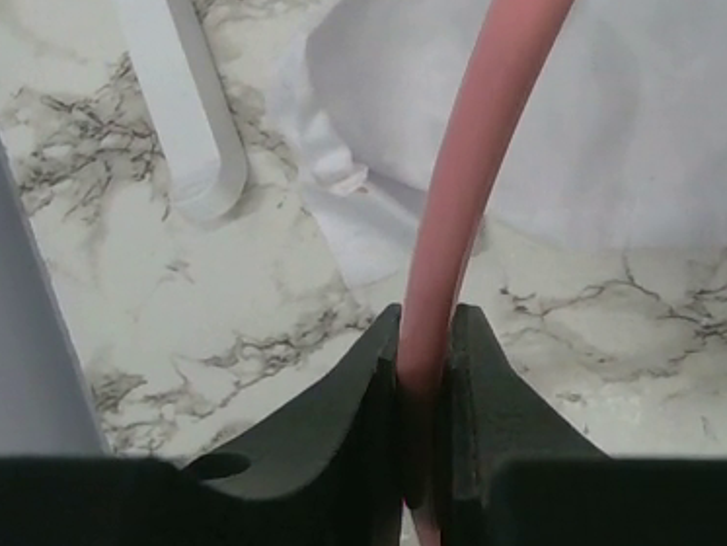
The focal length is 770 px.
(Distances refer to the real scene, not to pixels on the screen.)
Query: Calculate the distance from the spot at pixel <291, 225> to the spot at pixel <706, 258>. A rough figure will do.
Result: about 18 cm
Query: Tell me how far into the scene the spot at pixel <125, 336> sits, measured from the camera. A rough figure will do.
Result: about 42 cm
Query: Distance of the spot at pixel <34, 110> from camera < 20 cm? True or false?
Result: false
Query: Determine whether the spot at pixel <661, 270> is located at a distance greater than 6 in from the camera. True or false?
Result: true
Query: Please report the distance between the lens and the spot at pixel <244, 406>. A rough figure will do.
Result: about 40 cm
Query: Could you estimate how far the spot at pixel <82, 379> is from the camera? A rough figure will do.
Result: about 45 cm
